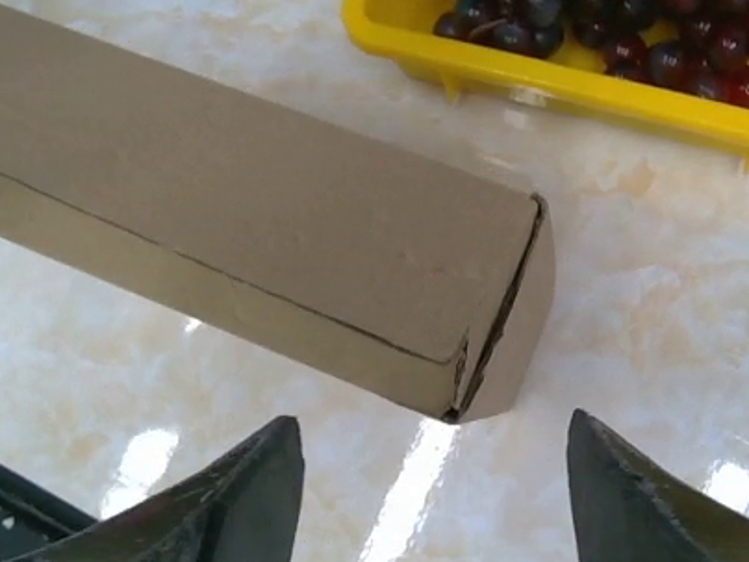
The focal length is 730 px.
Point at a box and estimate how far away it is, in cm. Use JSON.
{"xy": [369, 260], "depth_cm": 17.2}
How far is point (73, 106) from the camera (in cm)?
19.3
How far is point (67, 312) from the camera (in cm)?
39.8
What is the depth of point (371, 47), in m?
0.326
